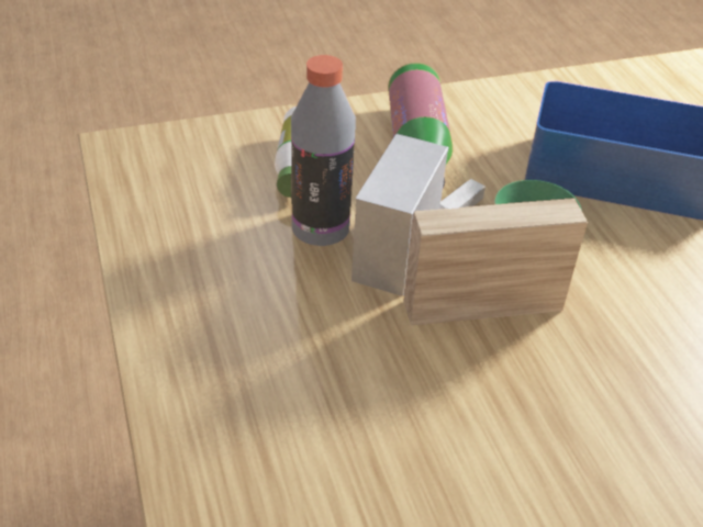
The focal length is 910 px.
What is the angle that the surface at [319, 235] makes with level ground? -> roughly 89°
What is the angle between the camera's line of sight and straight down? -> roughly 48°
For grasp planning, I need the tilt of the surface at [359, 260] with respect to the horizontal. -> roughly 90°
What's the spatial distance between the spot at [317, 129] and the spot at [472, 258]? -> roughly 17cm
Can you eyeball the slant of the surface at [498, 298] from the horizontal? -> roughly 90°
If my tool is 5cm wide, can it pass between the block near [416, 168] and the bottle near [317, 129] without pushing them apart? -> no
